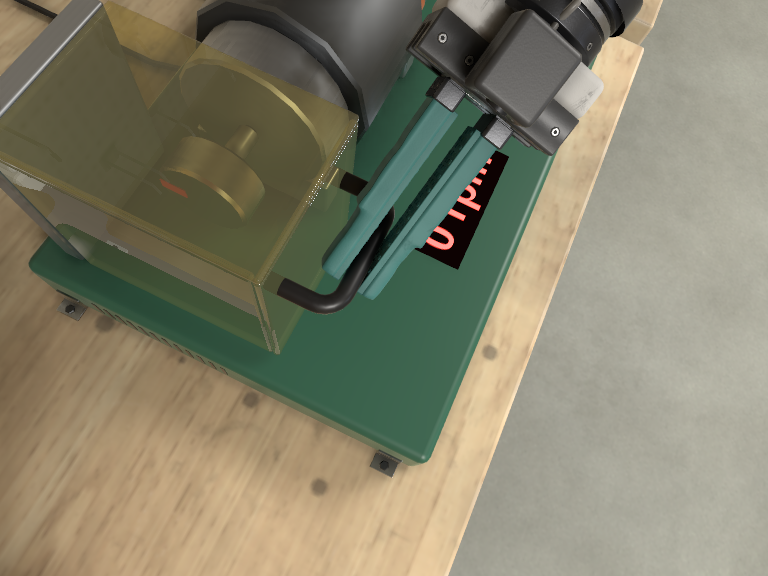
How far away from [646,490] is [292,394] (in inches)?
48.84

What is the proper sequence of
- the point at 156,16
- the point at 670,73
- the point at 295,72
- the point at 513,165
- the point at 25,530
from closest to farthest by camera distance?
the point at 295,72 → the point at 25,530 → the point at 513,165 → the point at 156,16 → the point at 670,73

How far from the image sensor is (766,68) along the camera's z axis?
184.1cm

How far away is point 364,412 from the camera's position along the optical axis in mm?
370

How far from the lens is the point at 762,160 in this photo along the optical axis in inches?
67.27

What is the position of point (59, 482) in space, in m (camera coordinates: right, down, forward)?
(-0.217, 0.130, 0.379)

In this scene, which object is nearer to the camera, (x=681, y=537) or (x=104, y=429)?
(x=104, y=429)

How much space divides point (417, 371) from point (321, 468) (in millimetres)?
100

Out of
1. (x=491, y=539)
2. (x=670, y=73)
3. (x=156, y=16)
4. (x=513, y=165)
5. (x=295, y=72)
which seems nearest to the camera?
(x=295, y=72)

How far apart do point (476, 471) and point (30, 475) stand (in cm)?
30.6

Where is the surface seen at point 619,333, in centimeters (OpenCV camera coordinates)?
(60.6, 11.7, 145.6)

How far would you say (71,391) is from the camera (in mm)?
399

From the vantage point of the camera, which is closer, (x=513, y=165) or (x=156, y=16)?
(x=513, y=165)

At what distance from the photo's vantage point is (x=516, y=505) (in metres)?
1.280

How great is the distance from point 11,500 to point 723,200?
1808 millimetres

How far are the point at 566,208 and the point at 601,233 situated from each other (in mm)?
1139

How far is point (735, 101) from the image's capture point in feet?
5.826

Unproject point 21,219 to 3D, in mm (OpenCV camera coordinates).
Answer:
(-280, -53, 437)

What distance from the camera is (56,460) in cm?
38.3

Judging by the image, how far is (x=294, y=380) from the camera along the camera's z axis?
14.62 inches

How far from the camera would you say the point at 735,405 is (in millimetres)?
1428

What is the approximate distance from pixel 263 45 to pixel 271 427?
253 mm

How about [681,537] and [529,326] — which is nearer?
[529,326]
